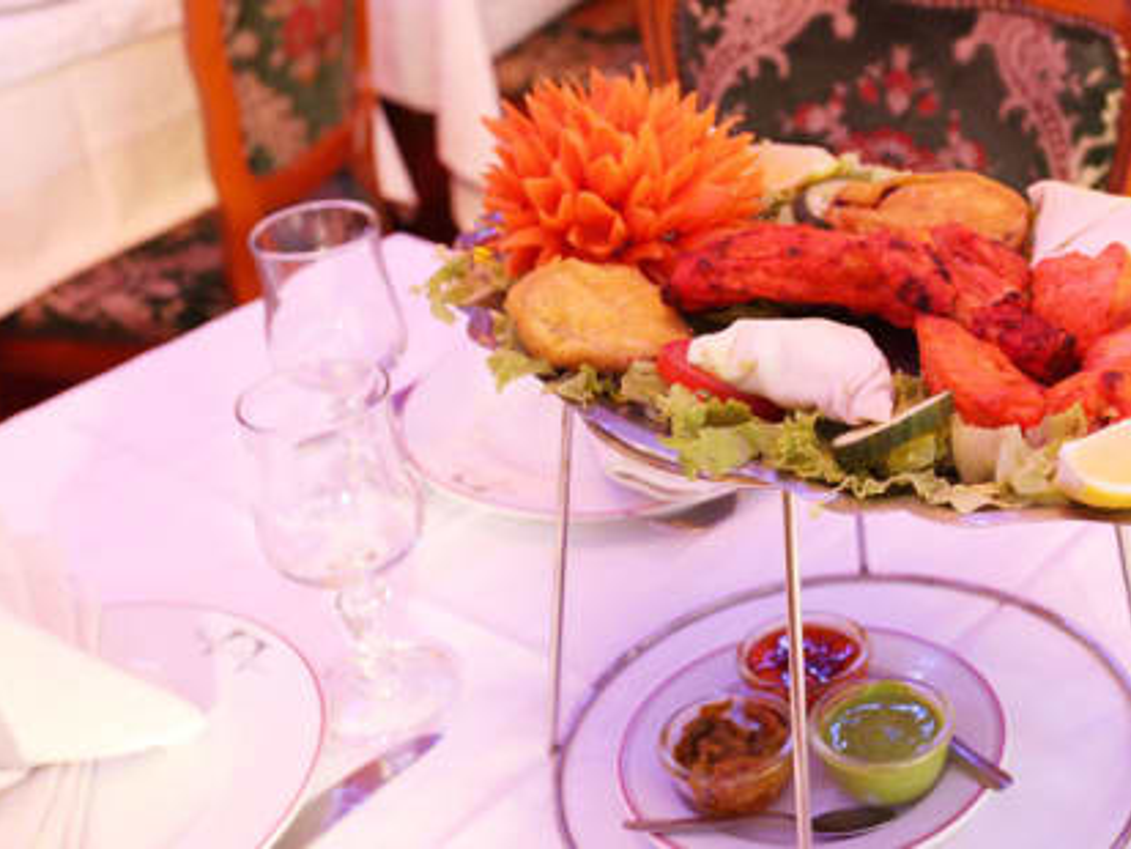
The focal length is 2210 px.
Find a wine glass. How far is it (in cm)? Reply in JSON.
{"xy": [343, 529], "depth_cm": 97.6}
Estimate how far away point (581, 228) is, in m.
0.897
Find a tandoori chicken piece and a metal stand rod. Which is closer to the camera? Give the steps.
Tandoori chicken piece: pixel (880, 280), depth ≈ 84.7 cm
Metal stand rod: pixel (560, 581), depth ≈ 93.2 cm
Comparison: 84.7 < 93.2
Closer to the camera: tandoori chicken piece
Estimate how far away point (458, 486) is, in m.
1.081
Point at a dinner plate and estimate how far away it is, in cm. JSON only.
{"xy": [518, 450], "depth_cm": 111.2}
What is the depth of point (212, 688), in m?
0.970
